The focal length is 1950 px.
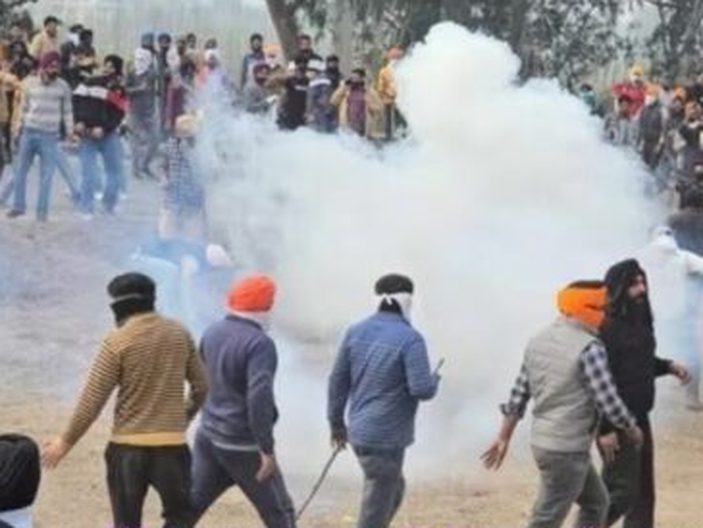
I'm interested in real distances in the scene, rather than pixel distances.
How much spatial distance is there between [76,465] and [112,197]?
9000 millimetres

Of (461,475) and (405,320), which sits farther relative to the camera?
(461,475)

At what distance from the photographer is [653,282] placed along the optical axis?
14935 mm

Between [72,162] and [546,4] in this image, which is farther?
[546,4]

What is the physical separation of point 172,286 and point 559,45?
1015 inches

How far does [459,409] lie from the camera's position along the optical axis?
13455 millimetres

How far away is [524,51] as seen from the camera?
3830cm

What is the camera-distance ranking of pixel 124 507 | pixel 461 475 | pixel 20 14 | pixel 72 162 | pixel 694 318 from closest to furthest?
1. pixel 124 507
2. pixel 461 475
3. pixel 694 318
4. pixel 72 162
5. pixel 20 14

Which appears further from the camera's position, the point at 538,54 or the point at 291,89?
the point at 538,54

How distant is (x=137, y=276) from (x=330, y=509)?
3134mm

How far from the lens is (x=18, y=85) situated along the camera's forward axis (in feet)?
72.1

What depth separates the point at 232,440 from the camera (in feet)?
30.2

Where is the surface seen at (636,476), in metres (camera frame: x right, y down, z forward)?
(1.45, 1.08, 9.83)

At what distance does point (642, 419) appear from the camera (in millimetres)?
9764

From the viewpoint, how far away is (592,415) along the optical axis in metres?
9.25

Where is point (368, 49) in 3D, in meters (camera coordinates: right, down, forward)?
(0.33, -4.13, 37.47)

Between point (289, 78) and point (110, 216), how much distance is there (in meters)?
3.88

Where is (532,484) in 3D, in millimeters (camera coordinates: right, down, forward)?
(1163, 1418, 12477)

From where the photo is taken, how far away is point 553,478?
30.3ft

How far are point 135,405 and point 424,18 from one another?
29289 millimetres

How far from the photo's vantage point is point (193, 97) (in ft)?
79.7

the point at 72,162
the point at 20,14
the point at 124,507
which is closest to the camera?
the point at 124,507

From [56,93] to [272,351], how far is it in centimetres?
1166
